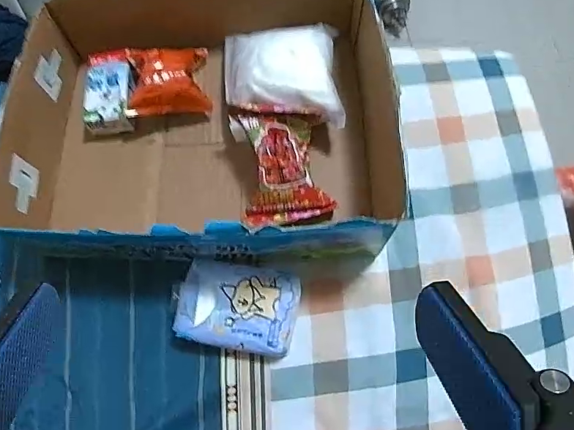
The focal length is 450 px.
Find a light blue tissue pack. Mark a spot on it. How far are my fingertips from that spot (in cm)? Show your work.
Where the fingertips would meet: pixel (239, 282), depth: about 12.9 cm
Light blue tissue pack: pixel (240, 309), depth: about 35.6 cm
Forward = object depth - fingertip depth = 35.6 - 12.9 = 22.7 cm
Right of the fingertips: about 0.3 cm
Down from the fingertips: about 8.7 cm
Total distance = sqrt(forward^2 + right^2 + down^2) = sqrt(22.7^2 + 0.3^2 + 8.7^2) = 24.3 cm
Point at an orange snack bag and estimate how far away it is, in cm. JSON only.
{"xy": [165, 80], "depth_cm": 43.1}
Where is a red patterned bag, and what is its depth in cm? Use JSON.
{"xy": [282, 174], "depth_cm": 38.1}
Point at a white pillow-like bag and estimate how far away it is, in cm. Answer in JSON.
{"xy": [287, 74], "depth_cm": 40.0}
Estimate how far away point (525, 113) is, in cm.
42.7
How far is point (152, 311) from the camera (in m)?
0.394
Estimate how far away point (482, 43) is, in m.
1.332
